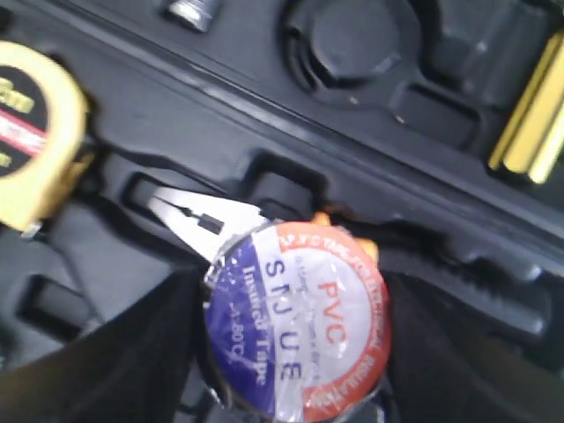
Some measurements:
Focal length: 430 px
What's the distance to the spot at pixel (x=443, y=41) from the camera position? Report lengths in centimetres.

Looks like 16.4 centimetres.

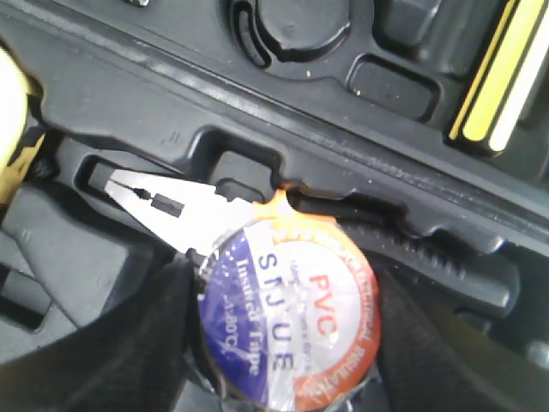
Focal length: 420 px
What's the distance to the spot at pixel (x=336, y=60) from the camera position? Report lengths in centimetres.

Looks like 15.9 centimetres.

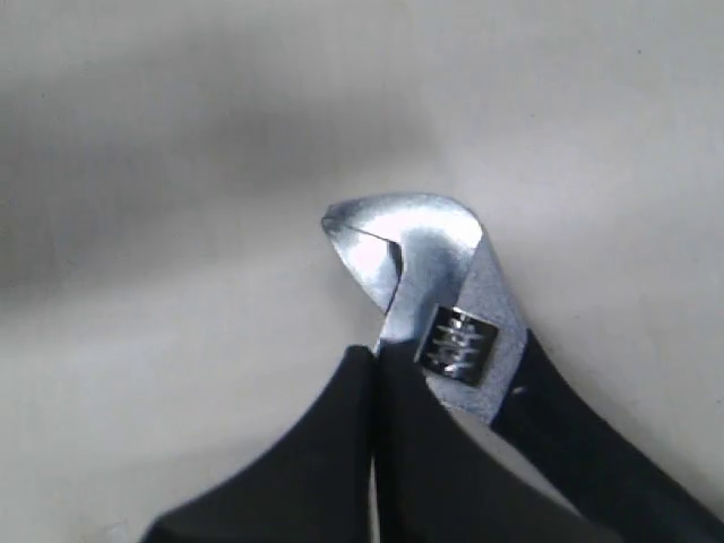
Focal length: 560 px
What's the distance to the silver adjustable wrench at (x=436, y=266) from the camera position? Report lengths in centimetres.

Looks like 13.2 centimetres.

